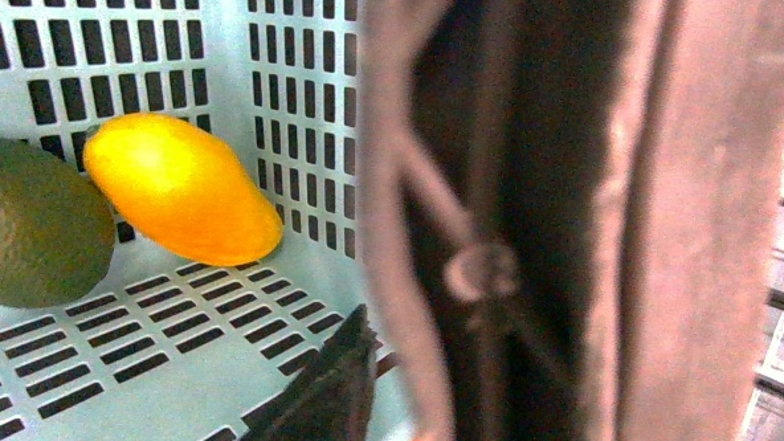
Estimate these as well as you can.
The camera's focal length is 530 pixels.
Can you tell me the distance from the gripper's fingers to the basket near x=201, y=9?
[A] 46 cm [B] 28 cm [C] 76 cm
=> [B]
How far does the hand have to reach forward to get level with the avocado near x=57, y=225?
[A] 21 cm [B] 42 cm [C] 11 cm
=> [C]
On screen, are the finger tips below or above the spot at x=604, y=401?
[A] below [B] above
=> [B]
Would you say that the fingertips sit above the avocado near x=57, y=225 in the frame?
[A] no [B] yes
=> [A]
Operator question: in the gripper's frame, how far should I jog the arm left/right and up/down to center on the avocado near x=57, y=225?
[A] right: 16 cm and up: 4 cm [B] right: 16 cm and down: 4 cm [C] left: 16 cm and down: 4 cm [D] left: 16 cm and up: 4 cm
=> [C]
